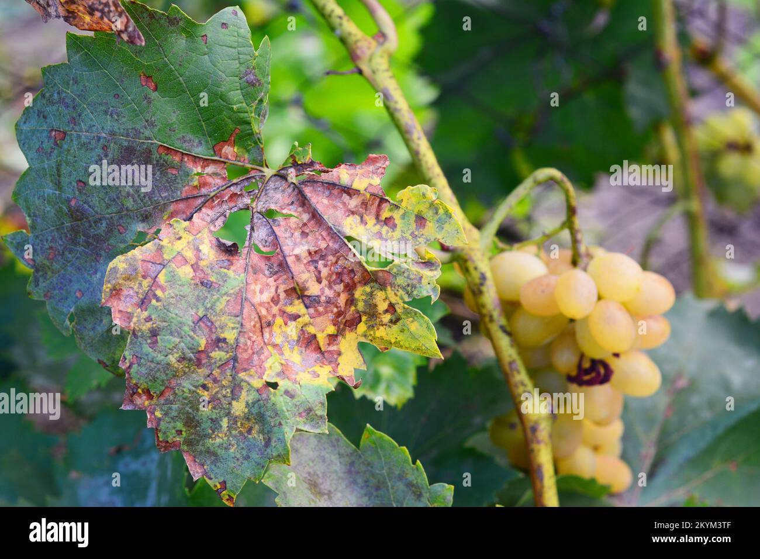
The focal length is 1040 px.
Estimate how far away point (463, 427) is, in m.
0.570
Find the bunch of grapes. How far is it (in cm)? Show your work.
Pixel: (581, 351)
Opposite edges: (567, 250), (588, 476)
Apparent size = sqrt((588 - 567)**2 + (476 - 250)**2) = 227 px
Actual size ~ 11.5 cm
Depth = focal length * actual size / apparent size = 1040 * 11.5 / 227 = 52.7 cm
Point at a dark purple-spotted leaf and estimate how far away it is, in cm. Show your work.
Pixel: (270, 311)
Opposite edges: (146, 409), (428, 187)
Apparent size = sqrt((428 - 146)**2 + (409 - 187)**2) = 359 px
Actual size ~ 15.7 cm
Depth = focal length * actual size / apparent size = 1040 * 15.7 / 359 = 45.5 cm
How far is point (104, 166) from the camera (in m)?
0.459
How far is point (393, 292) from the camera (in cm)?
45.4
